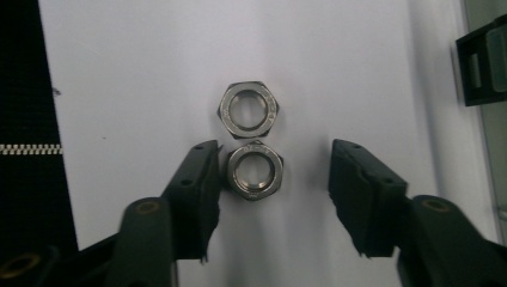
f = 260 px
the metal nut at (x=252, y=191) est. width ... 22 mm
